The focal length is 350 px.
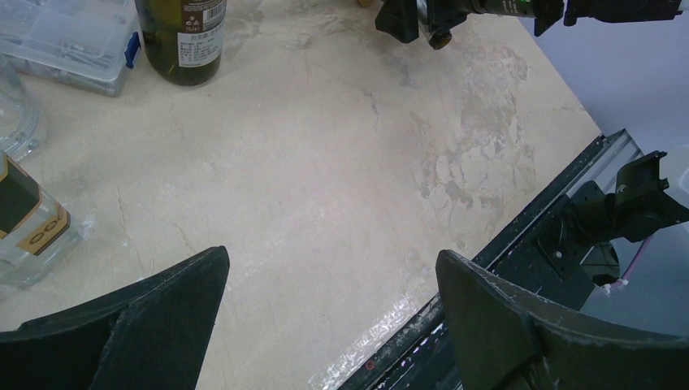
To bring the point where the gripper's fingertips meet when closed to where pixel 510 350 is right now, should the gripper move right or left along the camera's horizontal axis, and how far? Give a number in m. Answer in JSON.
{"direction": "right", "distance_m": 0.045}

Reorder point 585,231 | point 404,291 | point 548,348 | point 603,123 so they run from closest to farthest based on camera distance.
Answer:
point 548,348, point 404,291, point 585,231, point 603,123

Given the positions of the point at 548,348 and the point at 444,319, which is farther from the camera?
the point at 444,319

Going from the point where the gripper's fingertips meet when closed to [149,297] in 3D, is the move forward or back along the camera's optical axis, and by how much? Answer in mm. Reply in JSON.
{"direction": "back", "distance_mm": 59}

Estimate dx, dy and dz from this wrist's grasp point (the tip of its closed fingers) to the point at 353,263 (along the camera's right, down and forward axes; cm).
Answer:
(1.3, 4.9, 23.7)

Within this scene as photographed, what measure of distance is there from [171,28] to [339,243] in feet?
0.844

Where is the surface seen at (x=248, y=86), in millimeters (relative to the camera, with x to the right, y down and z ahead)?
(-117, -128, 406)

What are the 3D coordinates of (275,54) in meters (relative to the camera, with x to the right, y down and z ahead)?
(-0.092, -0.176, 0.435)

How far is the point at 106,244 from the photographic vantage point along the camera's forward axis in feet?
0.990

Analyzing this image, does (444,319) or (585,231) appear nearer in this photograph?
(444,319)

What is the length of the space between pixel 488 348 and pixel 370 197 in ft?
1.079

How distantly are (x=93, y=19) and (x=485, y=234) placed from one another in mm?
496

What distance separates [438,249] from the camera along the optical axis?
0.434 meters

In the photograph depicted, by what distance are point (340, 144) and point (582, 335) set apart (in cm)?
38.2

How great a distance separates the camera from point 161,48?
0.324 metres

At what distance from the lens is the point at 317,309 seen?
35.4 centimetres

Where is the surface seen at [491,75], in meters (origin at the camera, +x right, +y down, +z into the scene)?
(0.240, -0.205, 0.589)

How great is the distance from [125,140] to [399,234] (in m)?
0.305

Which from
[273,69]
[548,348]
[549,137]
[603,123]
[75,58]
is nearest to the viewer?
[548,348]

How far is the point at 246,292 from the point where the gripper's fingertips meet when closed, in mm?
217

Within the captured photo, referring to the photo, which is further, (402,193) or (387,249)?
(402,193)

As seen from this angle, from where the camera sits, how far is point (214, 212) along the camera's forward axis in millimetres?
346

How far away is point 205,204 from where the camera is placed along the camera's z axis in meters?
0.345

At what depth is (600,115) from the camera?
2.309ft

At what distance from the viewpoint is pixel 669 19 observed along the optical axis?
10.59 inches

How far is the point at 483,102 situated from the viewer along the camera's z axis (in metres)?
0.559
